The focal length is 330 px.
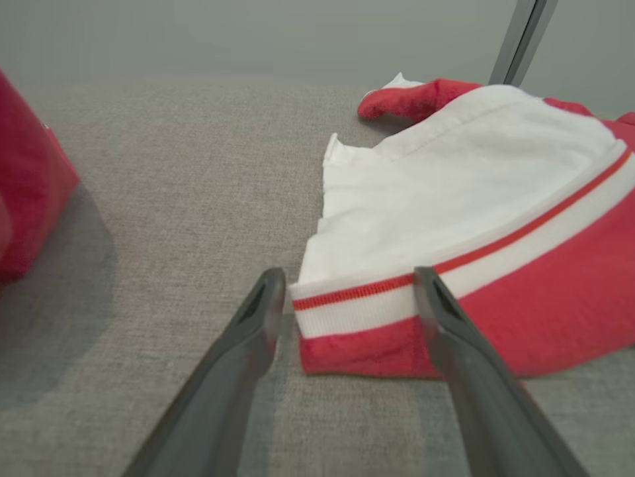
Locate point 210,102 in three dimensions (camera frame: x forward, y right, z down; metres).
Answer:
(0.254, -0.080, -0.102)

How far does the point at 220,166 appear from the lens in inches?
7.35

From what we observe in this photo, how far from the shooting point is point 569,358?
0.096 m

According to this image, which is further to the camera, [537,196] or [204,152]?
[204,152]

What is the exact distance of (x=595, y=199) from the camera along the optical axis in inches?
4.39

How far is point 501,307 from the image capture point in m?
0.102

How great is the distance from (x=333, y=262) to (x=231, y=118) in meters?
0.164

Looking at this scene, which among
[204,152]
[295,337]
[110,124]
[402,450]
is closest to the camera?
[402,450]

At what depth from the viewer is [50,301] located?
0.425 ft

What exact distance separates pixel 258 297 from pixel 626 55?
0.742 meters

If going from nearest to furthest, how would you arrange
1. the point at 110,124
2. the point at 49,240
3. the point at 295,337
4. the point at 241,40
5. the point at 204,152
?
the point at 295,337, the point at 49,240, the point at 204,152, the point at 110,124, the point at 241,40

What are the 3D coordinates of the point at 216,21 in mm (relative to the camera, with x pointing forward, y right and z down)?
(504, -154, -330)

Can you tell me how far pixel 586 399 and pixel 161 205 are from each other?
190mm

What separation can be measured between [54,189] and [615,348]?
0.669 feet

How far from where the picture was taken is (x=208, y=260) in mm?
141

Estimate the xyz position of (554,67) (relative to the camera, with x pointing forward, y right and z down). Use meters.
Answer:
(0.513, 0.412, -0.299)

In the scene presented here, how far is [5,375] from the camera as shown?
4.41 inches

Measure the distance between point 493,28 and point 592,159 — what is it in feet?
1.637

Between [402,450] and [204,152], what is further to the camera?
[204,152]

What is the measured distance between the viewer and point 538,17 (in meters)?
0.461

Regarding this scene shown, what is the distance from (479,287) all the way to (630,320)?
0.049 m

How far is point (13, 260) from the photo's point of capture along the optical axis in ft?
0.395

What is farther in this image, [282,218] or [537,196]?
[282,218]
